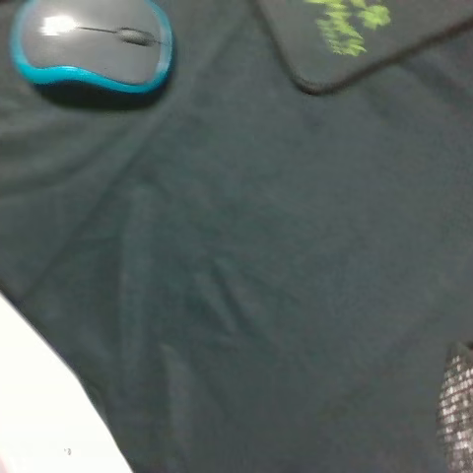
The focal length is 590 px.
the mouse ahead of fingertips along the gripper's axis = 277 millimeters
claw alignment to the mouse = left: 51 millimeters and up: 45 millimeters
